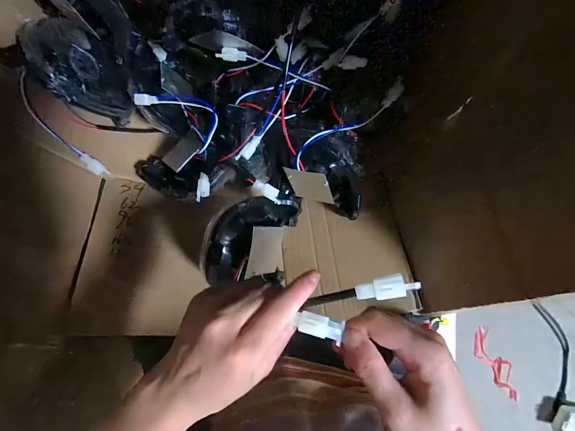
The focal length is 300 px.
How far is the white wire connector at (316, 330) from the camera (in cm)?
19.4
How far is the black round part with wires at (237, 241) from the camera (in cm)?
36.6
